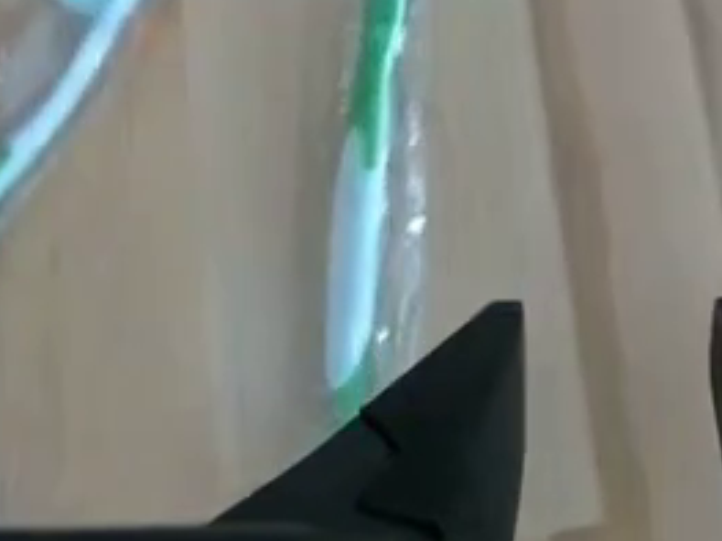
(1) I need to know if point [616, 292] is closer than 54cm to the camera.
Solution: yes
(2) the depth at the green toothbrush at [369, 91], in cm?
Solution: 22.7cm
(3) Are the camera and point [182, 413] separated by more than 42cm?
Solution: no
